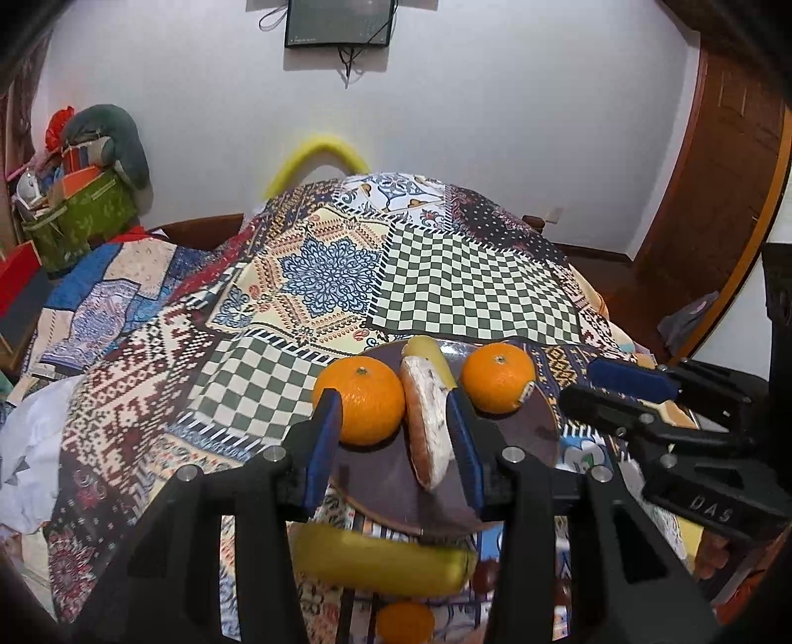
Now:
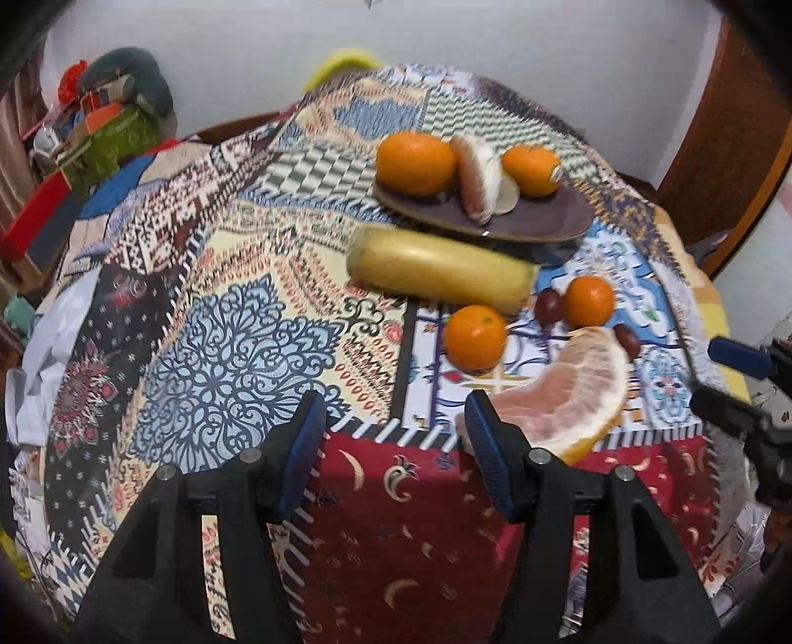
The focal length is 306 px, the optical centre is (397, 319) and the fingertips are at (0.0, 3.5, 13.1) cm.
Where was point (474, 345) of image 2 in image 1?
[402, 637]
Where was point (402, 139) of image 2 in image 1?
[345, 375]
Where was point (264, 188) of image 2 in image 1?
[197, 422]
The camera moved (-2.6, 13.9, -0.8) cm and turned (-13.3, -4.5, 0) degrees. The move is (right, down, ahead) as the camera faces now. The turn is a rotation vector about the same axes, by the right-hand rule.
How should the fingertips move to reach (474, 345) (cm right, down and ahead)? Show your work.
In image 1: (402, 637)
Lens distortion: too large to triangulate
Estimated depth ≈ 14.3 cm
Right of the camera = (x - centre x) × depth / focal length = (474 - 397) × 14.3 / 306 = 3.6 cm
Down from the camera = (y - centre y) × depth / focal length = (345 - 319) × 14.3 / 306 = 1.2 cm
From the fingertips = (right, down, depth) - fingertips = (3.6, 1.2, 14.3) - (0.0, 3.5, 13.1) = (3.6, -2.3, 1.2) cm
If I closed now, would that point be between the fingertips? no
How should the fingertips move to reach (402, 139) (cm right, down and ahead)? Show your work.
In image 1: (345, 375)
Lens distortion: too large to triangulate
Estimated depth ≈ 20.9 cm
Right of the camera ≈ 0.4 cm
Down from the camera ≈ -14.0 cm
From the fingertips = (right, down, depth) - fingertips = (0.4, -14.0, 20.9) - (0.0, 3.5, 13.1) = (0.4, -17.5, 7.8) cm
If I closed now, would that point be between the fingertips? no
